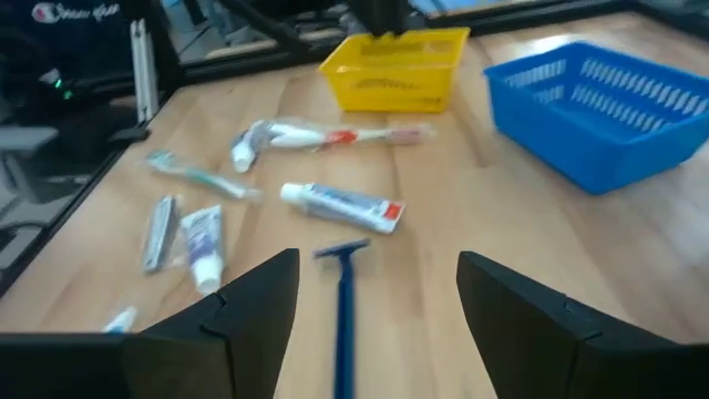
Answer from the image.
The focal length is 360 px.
what is distance of the point at <61, 283> to the camera
(Unit: inches) Tell me briefly.
Answer:
Somewhere near 11.4 in.
Looking at this photo, would you say the point at <219, 132> is nearer to the camera than the point at <706, 105>? True or false?
Answer:
False.
Of the point at <469, 140> and the point at <119, 347>, which one is farther from the camera? Tell me briefly.
Answer:
the point at <469, 140>
How much distance separates the camera from the point at <339, 60>? (Unit: inches) Tell me briefly.
Answer:
17.6 in, roughly.
Based on this photo, what's the distance between the point at <706, 105> and the point at <61, 283>? (Unit: inches) Tell me briefly.
Answer:
I'd say 20.3 in.
